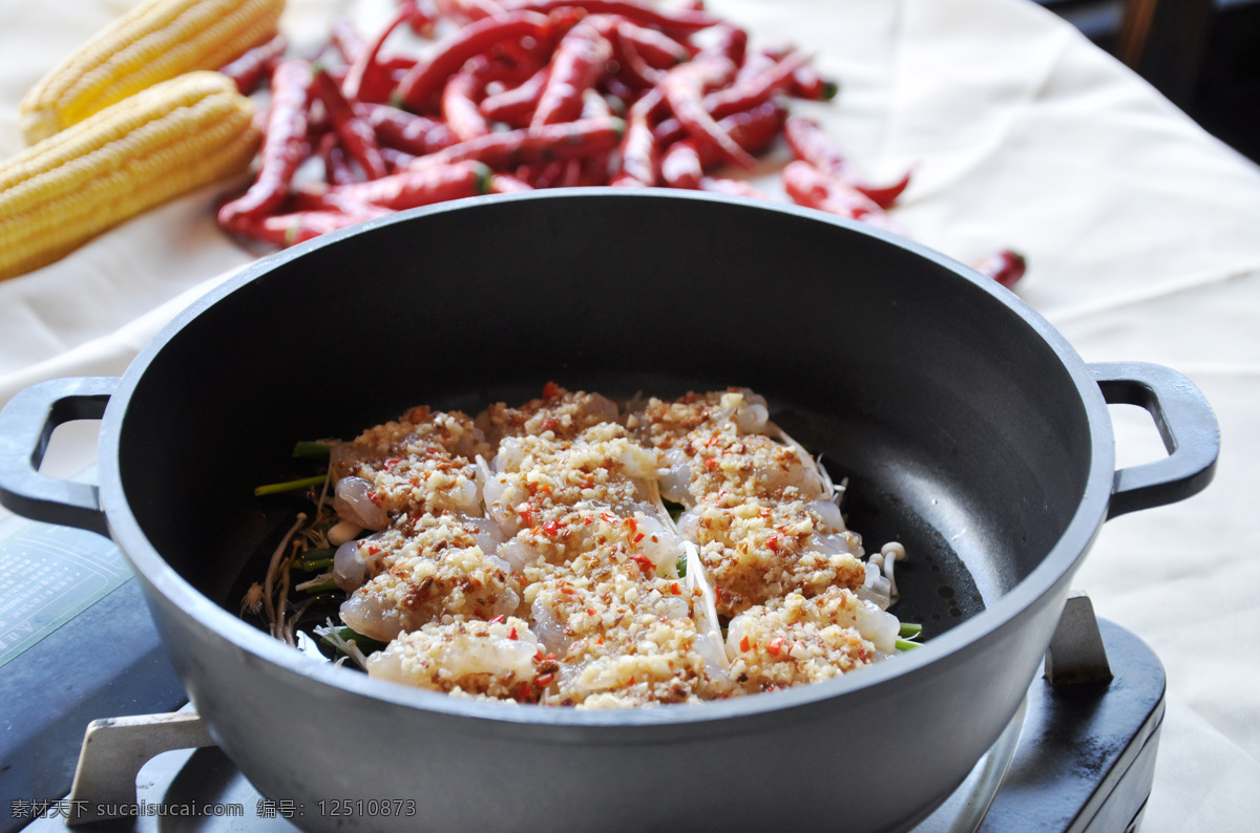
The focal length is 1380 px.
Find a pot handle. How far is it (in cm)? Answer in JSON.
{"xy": [1173, 428], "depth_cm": 39.9}
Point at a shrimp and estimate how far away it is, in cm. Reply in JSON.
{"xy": [433, 592], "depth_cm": 44.4}
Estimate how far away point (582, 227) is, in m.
0.540
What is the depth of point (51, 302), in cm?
64.7
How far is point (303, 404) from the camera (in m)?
0.534
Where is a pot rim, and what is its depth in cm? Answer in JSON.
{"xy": [644, 717], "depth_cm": 31.7}
